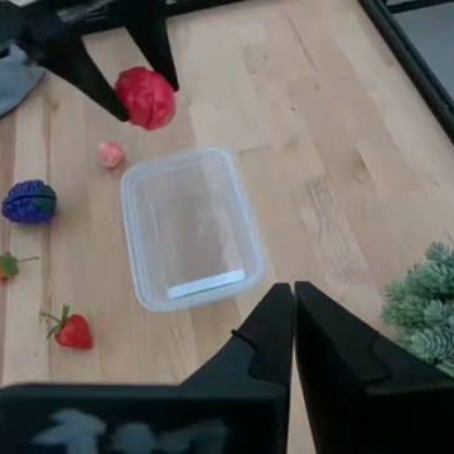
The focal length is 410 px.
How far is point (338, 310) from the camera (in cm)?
8.5
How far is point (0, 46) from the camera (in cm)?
24.6
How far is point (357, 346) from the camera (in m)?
0.069
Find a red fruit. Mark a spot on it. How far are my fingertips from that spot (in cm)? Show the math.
Where the fingertips would meet: at (289, 298), depth ~ 10.9 cm
Red fruit: at (143, 88), depth ~ 30.5 cm
Forward = object depth - fingertip depth = 30.5 - 10.9 = 19.6 cm
Right of the fingertips ~ -9.0 cm
Down from the fingertips ~ -12.4 cm
Total distance = sqrt(forward**2 + right**2 + down**2) = sqrt(19.6**2 + (-9.0)**2 + (-12.4)**2) = 24.9 cm
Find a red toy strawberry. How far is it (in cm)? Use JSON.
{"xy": [69, 333], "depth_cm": 38.0}
